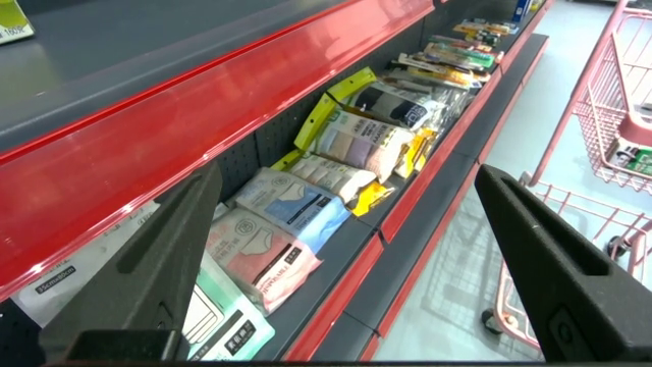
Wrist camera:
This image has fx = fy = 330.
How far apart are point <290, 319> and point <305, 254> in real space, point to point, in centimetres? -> Roughly 10.2cm.
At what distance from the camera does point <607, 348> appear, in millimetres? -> Roughly 70mm.
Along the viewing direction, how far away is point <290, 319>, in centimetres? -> Roughly 50.8cm.
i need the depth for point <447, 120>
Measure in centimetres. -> Roughly 88.5cm.
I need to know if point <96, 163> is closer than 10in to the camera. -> Yes.
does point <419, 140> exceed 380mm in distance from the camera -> Yes.
